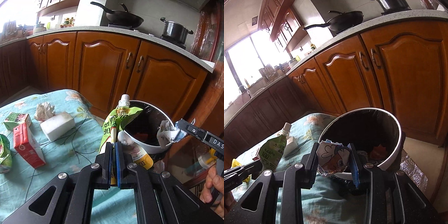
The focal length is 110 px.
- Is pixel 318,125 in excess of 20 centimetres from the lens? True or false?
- true
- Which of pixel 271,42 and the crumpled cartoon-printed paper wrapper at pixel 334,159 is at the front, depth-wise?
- the crumpled cartoon-printed paper wrapper at pixel 334,159
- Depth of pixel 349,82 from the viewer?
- around 71.8 centimetres
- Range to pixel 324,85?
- around 94.5 centimetres
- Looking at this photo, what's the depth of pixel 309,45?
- around 149.6 centimetres
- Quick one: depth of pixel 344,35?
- around 46.1 centimetres
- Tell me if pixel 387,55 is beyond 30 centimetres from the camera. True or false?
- true
